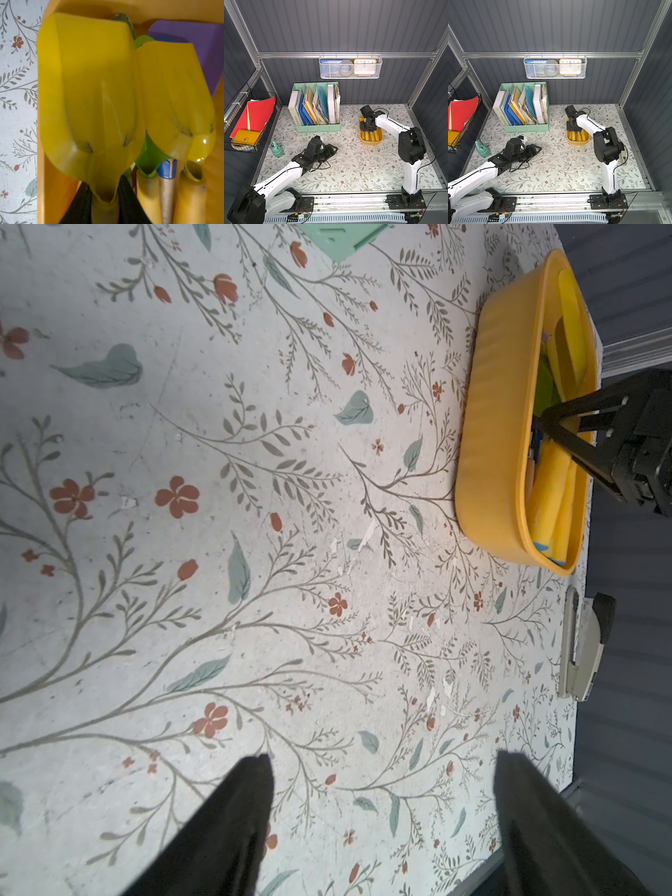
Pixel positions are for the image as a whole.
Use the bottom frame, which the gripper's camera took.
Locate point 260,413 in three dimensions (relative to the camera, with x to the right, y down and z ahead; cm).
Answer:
(-3.5, -6.8, 19.0)

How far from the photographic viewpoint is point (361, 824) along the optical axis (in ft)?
0.806

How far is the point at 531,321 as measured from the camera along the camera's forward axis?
0.267 metres

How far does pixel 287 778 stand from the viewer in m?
0.207

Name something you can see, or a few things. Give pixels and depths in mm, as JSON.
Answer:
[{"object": "stapler", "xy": [587, 642], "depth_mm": 490}, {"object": "box", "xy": [495, 456], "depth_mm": 272}]

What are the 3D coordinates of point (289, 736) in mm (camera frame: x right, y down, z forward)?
(-24, 89, 207)

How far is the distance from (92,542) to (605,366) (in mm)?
835

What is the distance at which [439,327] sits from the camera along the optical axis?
286 mm

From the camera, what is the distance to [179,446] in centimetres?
16.6

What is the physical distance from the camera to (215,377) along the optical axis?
0.175 m

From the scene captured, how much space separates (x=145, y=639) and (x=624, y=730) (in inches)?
28.32

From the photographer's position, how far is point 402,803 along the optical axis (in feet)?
0.900

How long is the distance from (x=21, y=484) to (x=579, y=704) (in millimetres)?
762

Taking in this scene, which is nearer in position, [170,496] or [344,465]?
[170,496]

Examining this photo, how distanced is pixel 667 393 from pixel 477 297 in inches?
7.04

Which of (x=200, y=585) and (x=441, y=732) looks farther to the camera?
(x=441, y=732)

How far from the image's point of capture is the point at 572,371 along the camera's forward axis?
35.0 cm

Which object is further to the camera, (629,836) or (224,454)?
(629,836)
